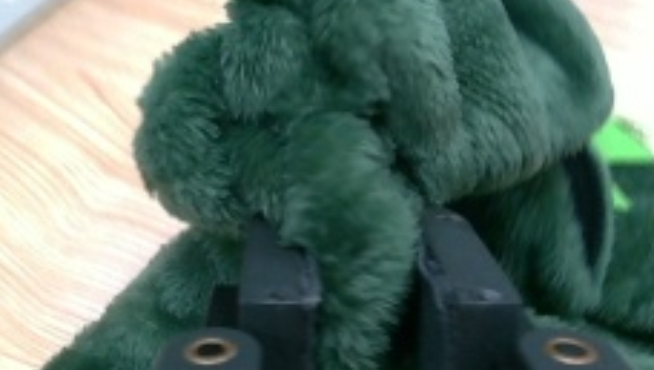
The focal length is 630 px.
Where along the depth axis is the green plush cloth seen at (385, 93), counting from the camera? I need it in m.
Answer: approximately 0.092 m
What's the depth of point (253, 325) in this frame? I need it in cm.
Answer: approximately 7.4 cm
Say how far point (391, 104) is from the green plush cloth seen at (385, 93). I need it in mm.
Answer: approximately 2 mm
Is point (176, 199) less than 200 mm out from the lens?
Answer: yep
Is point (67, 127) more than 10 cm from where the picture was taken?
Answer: yep
